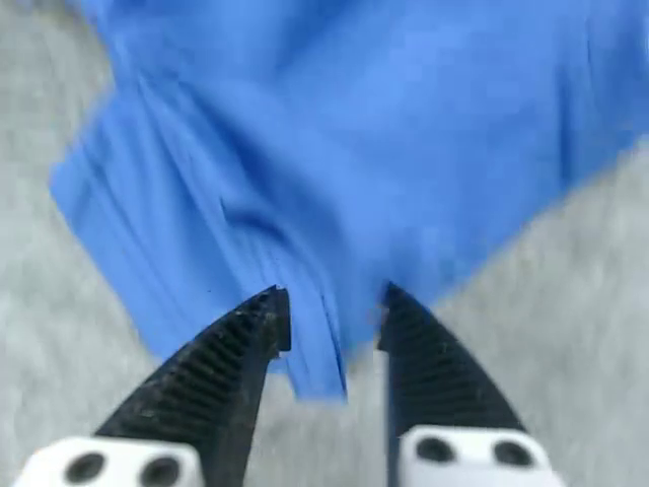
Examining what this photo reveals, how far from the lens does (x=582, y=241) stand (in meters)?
0.186

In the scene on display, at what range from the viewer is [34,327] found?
16.8cm

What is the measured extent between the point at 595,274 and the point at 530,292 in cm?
2.8

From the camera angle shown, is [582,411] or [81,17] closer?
[81,17]

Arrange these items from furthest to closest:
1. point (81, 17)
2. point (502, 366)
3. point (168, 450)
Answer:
point (502, 366)
point (81, 17)
point (168, 450)

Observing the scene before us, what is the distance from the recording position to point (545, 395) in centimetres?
20.6

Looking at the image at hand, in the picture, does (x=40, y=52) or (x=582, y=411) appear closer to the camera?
(x=40, y=52)

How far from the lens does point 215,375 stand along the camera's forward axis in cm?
9.4

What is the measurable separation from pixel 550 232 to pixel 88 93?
0.175m

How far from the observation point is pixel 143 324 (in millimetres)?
157

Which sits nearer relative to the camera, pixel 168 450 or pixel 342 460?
pixel 168 450

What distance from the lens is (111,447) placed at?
74 millimetres

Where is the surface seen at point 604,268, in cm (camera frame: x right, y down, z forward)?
(11.8, 1.3, 19.1)

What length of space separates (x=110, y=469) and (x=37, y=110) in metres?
0.124

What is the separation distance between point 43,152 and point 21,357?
77 millimetres

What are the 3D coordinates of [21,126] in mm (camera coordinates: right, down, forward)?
(-96, -36, 149)

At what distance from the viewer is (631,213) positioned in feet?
0.608

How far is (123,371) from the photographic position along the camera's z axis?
0.177m

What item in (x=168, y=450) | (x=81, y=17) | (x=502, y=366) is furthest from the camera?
(x=502, y=366)

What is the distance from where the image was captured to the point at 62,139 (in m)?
0.152

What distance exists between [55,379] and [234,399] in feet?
0.393

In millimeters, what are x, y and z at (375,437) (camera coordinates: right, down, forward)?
(25, 87, 200)

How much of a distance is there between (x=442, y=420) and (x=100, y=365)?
5.54 inches
